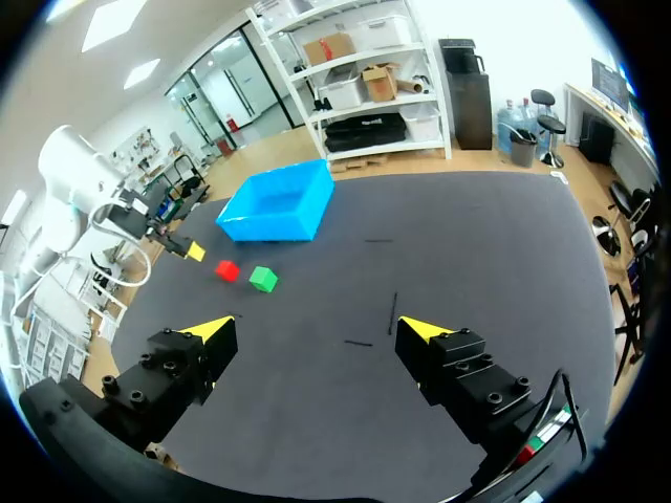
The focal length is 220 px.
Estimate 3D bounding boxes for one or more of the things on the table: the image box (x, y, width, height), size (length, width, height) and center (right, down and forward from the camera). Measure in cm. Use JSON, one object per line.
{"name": "green cube", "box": [250, 266, 28, 27], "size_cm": [3.6, 3.5, 2.8], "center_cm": [-11.8, 5.0, 35.8]}

